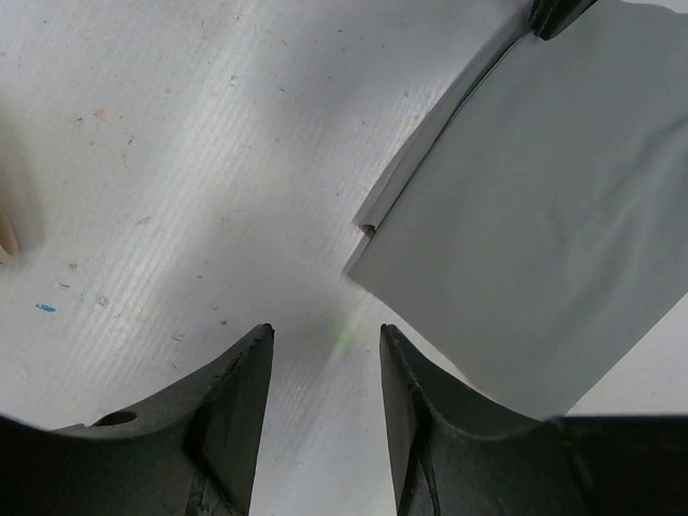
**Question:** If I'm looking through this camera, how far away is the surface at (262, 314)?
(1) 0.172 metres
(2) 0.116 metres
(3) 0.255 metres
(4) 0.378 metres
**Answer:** 1

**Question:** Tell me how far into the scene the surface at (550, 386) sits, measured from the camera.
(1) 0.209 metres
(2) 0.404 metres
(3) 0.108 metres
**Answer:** 1

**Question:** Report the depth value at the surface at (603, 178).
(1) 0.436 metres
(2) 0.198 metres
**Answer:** 2

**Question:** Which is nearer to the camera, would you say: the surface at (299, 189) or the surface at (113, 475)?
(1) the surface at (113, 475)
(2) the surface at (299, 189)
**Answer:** 1

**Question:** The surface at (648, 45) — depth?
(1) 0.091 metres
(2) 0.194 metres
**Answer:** 2

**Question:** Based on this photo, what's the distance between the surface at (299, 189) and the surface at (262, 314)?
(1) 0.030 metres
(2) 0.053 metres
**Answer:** 2

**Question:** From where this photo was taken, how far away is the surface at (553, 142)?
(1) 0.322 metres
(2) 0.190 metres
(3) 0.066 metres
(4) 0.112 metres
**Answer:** 2

